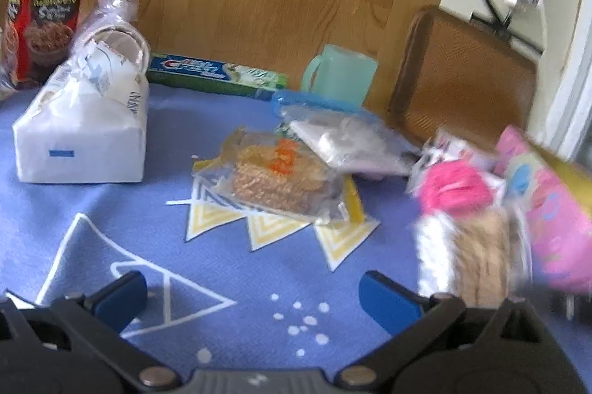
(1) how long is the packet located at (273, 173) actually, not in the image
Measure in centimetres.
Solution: 9.6
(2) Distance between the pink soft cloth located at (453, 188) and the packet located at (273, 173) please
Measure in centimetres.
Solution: 13.3
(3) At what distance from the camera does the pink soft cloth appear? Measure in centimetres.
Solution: 21.7
